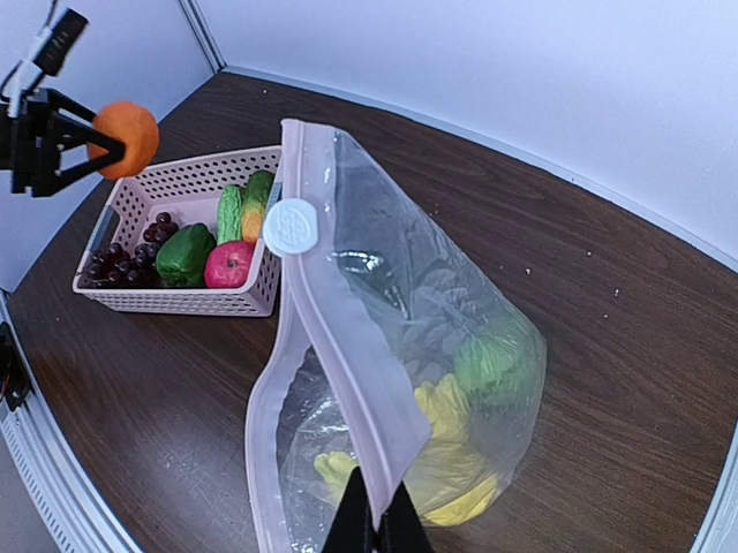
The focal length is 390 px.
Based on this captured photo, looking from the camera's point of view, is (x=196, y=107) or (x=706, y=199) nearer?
(x=706, y=199)

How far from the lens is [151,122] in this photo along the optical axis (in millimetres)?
300

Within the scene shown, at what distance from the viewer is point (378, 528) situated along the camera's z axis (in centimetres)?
6.7

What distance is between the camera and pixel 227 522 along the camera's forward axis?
1.114 ft

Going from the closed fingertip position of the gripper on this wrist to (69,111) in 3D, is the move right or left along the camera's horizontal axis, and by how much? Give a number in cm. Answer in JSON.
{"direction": "left", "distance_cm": 28.1}

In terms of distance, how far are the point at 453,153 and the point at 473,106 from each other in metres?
0.078

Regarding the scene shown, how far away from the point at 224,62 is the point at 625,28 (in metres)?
0.828

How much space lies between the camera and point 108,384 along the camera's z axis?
0.436m

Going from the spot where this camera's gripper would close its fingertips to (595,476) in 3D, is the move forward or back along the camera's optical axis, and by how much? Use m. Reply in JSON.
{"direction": "forward", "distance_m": 0.219}

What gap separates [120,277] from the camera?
42.7 centimetres

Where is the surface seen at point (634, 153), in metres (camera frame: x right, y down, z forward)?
(0.331, -0.153, 0.406)

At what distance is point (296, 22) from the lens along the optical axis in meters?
0.573

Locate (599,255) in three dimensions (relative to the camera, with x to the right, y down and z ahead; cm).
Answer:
(27.4, -2.3, 42.4)

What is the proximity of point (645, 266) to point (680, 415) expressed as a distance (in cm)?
18.7

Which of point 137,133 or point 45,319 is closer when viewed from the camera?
point 137,133

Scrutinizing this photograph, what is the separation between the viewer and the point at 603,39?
32.4 cm

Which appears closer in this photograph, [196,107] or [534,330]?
[534,330]

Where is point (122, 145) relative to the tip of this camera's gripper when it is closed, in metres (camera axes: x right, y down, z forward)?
(-0.221, -0.166, 0.188)

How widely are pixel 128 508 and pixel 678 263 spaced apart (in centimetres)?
75.8

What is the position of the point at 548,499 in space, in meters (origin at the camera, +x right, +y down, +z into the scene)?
(0.168, 0.219, 0.311)

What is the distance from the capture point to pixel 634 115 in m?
0.368

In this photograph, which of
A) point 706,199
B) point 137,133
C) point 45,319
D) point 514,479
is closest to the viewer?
point 137,133

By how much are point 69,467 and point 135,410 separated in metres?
0.155

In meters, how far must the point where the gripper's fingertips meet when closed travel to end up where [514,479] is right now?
0.305

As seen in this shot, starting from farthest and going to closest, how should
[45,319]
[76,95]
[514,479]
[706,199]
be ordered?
[76,95], [45,319], [706,199], [514,479]

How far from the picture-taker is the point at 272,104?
0.658 metres

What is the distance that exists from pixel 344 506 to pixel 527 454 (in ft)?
1.094
